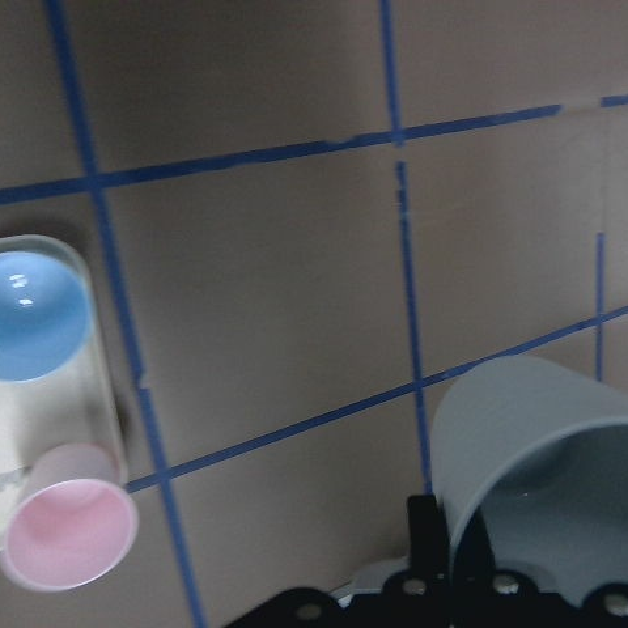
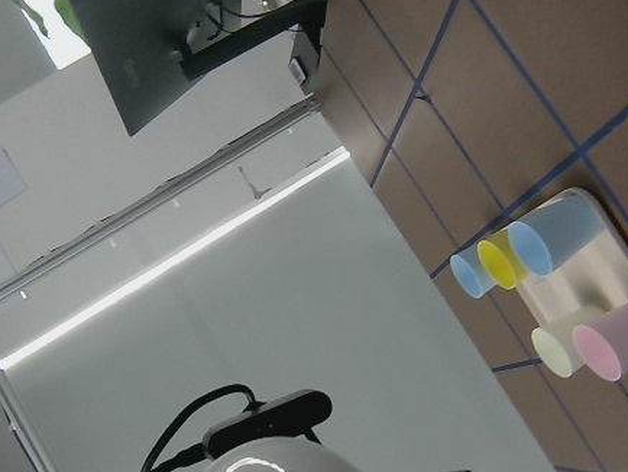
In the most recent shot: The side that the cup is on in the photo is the right.
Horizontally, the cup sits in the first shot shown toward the left.
